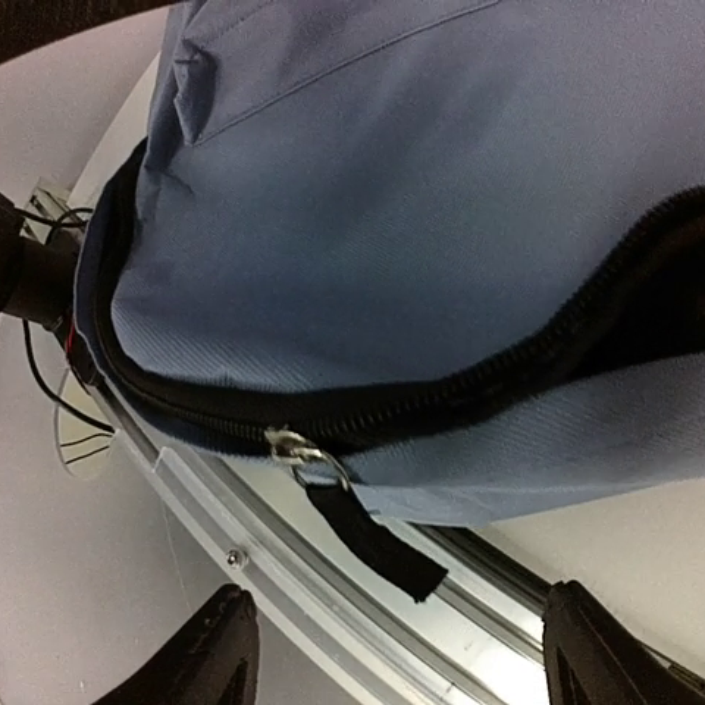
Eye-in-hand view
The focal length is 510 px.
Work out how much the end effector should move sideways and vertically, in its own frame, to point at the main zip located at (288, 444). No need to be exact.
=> 2 centimetres left and 3 centimetres up
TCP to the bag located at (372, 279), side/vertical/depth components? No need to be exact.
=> 1 centimetre left, 4 centimetres up and 9 centimetres forward
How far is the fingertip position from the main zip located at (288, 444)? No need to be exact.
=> about 4 centimetres
